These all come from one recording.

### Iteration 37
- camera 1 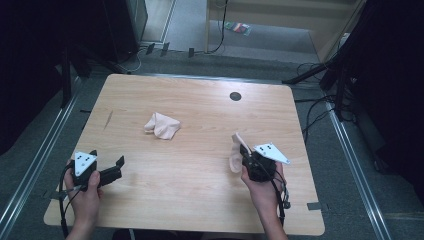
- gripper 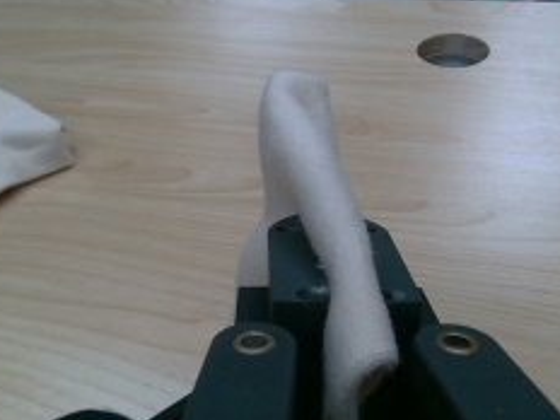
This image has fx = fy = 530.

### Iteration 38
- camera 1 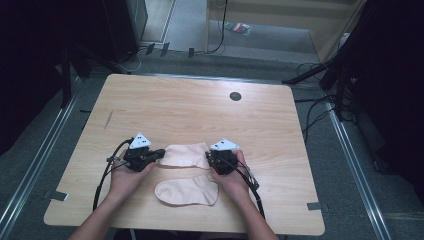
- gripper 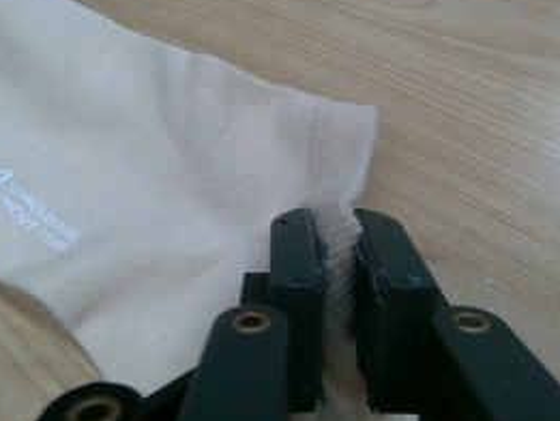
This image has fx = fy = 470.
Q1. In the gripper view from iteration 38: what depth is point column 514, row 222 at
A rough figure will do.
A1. approximately 12 cm


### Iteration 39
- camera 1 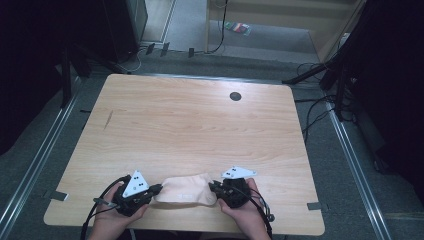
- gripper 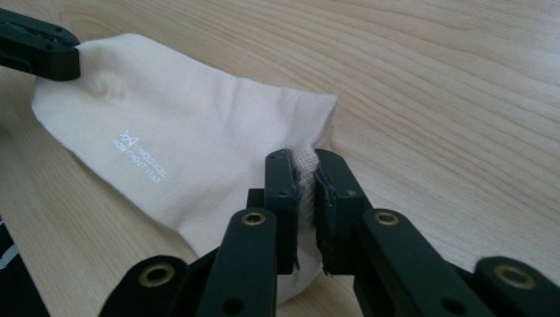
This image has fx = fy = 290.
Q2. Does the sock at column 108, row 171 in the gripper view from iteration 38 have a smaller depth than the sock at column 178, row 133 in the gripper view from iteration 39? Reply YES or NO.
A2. YES

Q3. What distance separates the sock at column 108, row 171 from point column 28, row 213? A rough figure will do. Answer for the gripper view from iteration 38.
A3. approximately 2 cm

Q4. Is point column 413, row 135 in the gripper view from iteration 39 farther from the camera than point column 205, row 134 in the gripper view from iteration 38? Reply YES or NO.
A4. YES

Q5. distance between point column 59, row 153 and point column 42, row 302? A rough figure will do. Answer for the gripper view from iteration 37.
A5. approximately 11 cm

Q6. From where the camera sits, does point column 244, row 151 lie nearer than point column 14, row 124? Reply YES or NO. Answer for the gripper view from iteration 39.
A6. YES

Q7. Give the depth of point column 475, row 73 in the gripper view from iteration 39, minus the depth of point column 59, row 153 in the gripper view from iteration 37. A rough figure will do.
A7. -17 cm

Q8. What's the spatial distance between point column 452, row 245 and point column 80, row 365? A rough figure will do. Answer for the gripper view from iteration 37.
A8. approximately 18 cm

